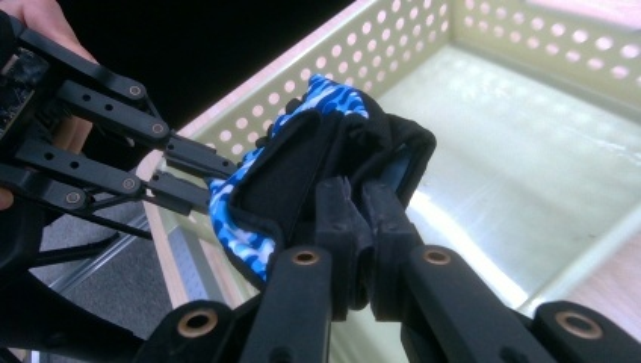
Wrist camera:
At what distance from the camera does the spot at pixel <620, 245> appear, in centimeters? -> 18.1 centimeters
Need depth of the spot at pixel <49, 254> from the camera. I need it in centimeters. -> 125.0 centimeters
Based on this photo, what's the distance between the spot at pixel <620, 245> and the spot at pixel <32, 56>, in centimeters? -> 31.4 centimeters
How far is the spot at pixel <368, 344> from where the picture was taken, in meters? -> 0.198 meters
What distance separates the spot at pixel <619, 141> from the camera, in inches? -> 8.2 inches
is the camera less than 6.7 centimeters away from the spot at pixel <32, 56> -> No
